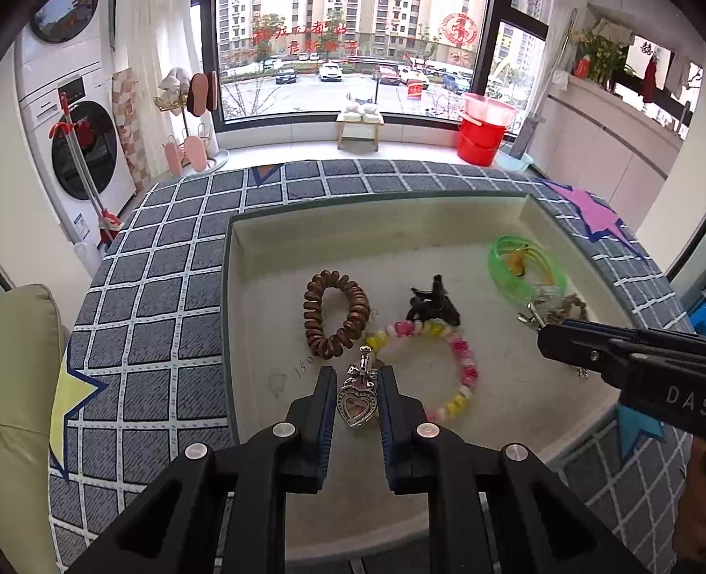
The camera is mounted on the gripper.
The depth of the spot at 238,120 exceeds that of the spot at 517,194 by 1.3 m.
